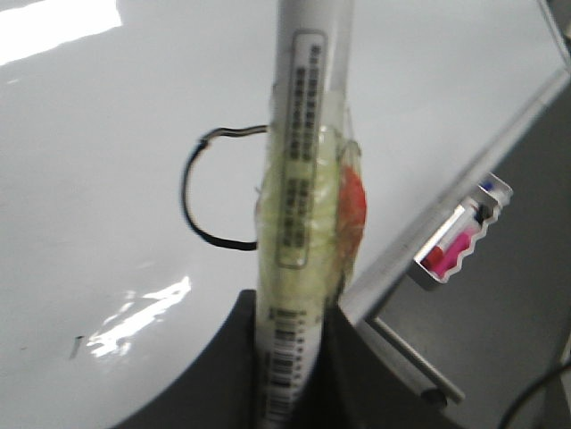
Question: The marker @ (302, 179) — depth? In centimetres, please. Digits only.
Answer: 7.7

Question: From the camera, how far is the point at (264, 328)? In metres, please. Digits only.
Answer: 0.083

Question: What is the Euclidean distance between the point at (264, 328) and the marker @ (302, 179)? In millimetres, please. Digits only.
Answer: 29

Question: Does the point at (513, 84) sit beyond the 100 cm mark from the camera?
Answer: nope

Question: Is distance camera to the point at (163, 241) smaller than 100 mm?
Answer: nope

